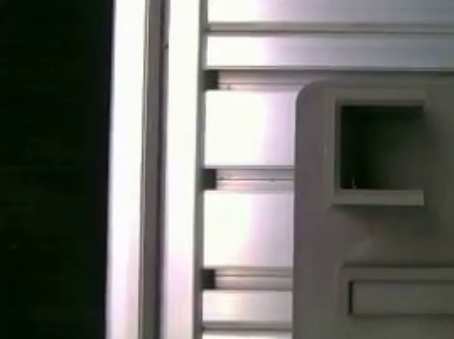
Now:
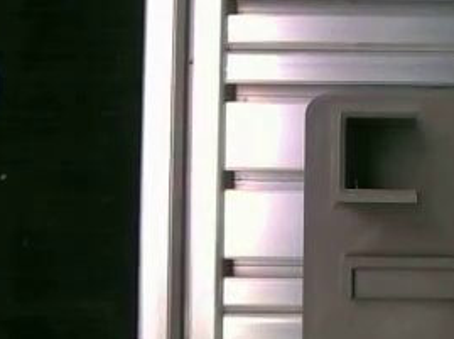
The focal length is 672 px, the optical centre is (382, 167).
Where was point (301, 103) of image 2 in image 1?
[290, 92]
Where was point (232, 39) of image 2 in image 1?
[212, 19]
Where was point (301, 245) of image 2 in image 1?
[291, 253]
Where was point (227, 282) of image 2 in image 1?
[206, 295]
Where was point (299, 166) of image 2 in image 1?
[289, 163]
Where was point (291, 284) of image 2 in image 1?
[279, 297]
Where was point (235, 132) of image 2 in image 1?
[216, 125]
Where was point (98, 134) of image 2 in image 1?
[89, 132]
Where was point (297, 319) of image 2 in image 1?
[287, 337]
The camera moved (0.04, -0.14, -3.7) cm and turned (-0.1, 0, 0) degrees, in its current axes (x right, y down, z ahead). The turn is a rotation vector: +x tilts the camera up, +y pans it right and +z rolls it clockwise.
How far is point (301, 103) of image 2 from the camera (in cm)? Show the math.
In image 1: (290, 92)
Lens distortion: small
With the camera's turn undone = (290, 92) rotated by (0.1, 0, 0) degrees = (290, 91)
Shift in y = 91 - 103 = -12 px
Pixels from centre = 91 - 167 = -76 px
Depth = (focal length · move down - pixels from centre · move ahead) / shift = (672 · (-0.14) - (-76) · (-3.7)) / (-12) = (-94.08 - 281.2) / (-12) = -375.28 / (-12) = 31.3 cm
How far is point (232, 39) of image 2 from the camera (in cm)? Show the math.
In image 1: (212, 19)
Lens distortion: small
With the camera's turn undone = (212, 19) rotated by (0.1, 0, 0) degrees = (212, 18)
Shift in y = 18 - 39 = -21 px
Pixels from centre = 18 - 167 = -149 px
Depth = (focal length · move down - pixels from centre · move ahead) / shift = (672 · (-0.14) - (-149) · (-3.7)) / (-21) = (-94.08 - 551.3) / (-21) = -645.38 / (-21) = 30.7 cm
